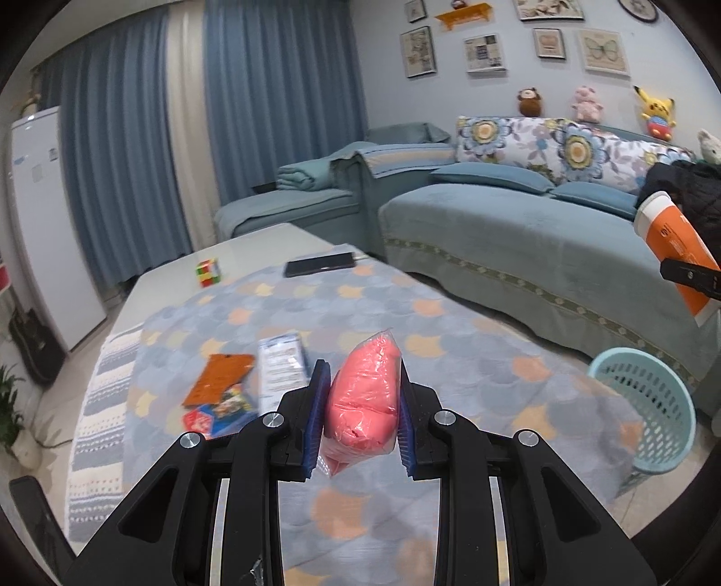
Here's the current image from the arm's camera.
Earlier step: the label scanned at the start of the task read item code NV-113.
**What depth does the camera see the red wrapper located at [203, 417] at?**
That's 26.0 centimetres.

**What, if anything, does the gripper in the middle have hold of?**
It is holding a pink item wrapped in clear plastic.

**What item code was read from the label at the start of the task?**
The item code was NV-113.

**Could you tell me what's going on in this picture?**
A black gripper holds a pink item in clear plastic over a table with a patterned cloth, in a living room with a blue-covered sofa, blue curtains and framed pictures on the wall.

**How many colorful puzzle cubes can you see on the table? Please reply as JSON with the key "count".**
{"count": 1}

